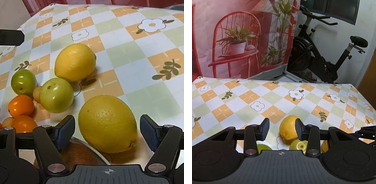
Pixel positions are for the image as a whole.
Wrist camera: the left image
The width of the large lemon at pixel (107, 123) is 2 inches.
Between the red apple at pixel (78, 153) and the checked tablecloth at pixel (183, 60), the greater distance from the camera belongs to the checked tablecloth.
The estimated depth of the large lemon at pixel (107, 123) from the camera is 6 inches.
